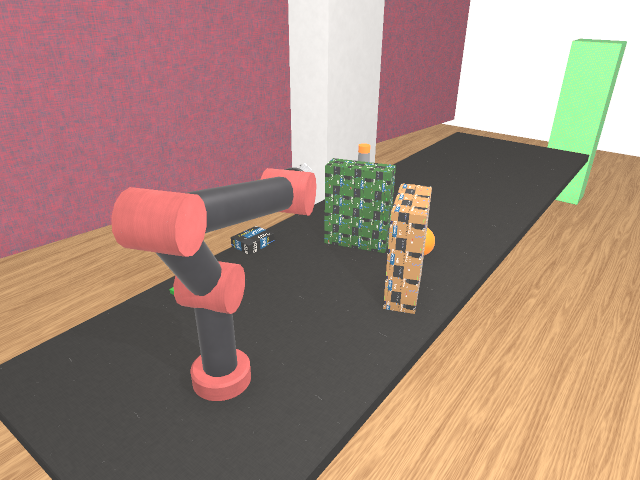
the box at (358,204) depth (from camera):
1.138 meters
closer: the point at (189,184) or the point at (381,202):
the point at (381,202)
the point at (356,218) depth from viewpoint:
1.156 meters
